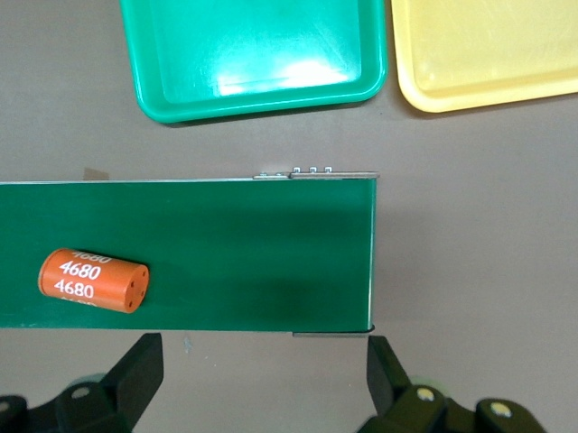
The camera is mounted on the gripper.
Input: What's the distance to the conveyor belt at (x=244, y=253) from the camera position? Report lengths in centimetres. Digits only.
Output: 33.0
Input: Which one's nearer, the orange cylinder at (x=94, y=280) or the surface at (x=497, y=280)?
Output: orange cylinder at (x=94, y=280)
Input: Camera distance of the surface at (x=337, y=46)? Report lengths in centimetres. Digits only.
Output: 35.5
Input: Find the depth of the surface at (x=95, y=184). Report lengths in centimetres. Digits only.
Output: 32.4
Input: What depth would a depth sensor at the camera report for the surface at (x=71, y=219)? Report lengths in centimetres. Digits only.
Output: 33.2
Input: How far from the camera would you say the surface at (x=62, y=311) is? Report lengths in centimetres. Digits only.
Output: 35.0
